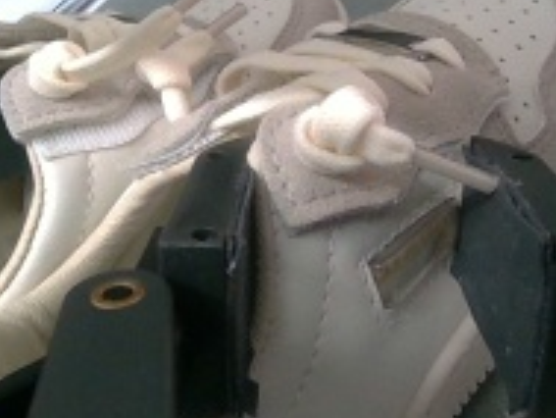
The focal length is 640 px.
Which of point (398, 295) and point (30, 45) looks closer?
point (398, 295)

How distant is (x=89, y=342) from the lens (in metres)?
0.060

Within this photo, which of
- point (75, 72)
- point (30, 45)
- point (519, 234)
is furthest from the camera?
point (30, 45)

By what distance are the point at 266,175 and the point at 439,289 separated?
3.3 centimetres

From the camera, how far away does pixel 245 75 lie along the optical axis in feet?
0.379

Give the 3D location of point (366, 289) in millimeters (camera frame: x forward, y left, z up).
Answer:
(92, -13, -11)

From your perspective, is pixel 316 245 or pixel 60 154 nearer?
pixel 316 245

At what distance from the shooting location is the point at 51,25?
135mm

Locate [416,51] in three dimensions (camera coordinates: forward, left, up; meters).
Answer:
(0.112, -0.025, 0.028)

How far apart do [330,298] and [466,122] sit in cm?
3.8

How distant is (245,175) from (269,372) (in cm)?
2.7

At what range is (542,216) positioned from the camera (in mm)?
75

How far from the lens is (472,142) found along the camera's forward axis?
0.097 metres

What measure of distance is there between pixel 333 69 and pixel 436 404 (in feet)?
0.183

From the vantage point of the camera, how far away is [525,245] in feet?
0.248

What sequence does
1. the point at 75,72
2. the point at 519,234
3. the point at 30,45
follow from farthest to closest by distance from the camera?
1. the point at 30,45
2. the point at 75,72
3. the point at 519,234

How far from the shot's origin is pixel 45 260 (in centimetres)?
11.0

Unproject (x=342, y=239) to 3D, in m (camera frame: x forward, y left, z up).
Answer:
(0.090, -0.009, -0.004)

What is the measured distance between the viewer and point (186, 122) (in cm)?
11.7

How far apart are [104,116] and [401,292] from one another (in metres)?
0.064

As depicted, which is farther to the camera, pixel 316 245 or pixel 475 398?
pixel 475 398

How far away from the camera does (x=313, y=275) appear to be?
0.090 metres

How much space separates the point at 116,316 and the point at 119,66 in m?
0.070
